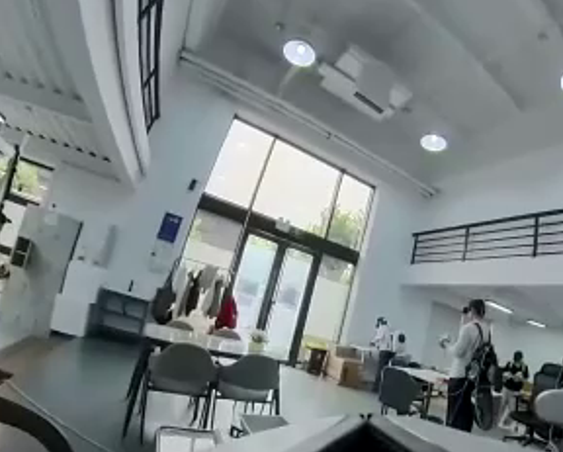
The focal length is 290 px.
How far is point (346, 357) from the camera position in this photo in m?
5.254

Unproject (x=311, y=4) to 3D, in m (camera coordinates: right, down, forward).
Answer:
(0.327, -3.839, 4.668)

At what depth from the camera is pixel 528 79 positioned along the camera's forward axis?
3958 mm

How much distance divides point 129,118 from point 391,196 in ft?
18.139

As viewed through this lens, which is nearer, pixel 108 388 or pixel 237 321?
pixel 108 388

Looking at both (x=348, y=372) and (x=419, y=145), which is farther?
(x=419, y=145)

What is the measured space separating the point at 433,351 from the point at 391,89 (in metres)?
5.942

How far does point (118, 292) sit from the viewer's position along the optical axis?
4630 mm

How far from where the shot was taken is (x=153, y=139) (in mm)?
5389

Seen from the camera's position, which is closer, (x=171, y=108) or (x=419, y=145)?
(x=171, y=108)

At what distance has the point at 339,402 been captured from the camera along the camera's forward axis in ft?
12.413

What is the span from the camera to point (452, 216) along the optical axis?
229.19 inches

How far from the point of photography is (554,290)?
3.429m

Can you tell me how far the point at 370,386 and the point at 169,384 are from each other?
168.43 inches

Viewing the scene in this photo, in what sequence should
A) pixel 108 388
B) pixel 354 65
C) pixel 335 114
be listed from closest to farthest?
pixel 108 388, pixel 354 65, pixel 335 114

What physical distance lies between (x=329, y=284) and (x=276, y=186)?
7.591ft

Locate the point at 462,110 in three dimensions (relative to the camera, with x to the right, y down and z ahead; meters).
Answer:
(3.612, -2.557, 5.320)

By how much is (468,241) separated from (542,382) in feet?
10.519

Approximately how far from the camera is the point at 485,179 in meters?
5.337

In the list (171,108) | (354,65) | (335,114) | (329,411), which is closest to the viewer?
(329,411)

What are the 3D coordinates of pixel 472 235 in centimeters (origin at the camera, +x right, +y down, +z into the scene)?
(377.0, 11.7, 512.8)

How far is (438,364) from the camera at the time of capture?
6.027 metres

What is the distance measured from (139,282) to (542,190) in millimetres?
7165
